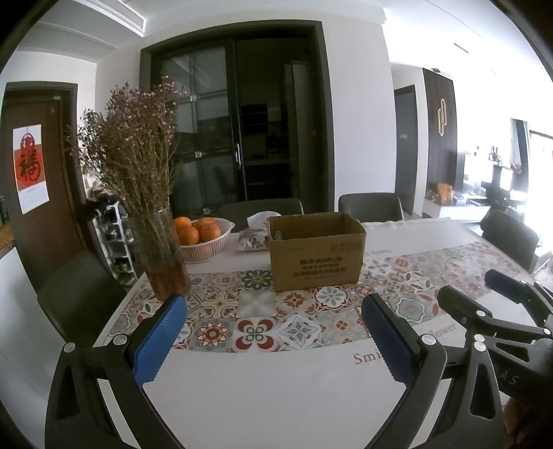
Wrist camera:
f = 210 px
The surface at (232, 184) sits 6 ft from the camera.
The distance between the lens and the surface at (439, 117) is 6 ft.
For the floral tissue pouch at (254, 238) versus the surface at (216, 191), closer to the camera is the floral tissue pouch at (254, 238).
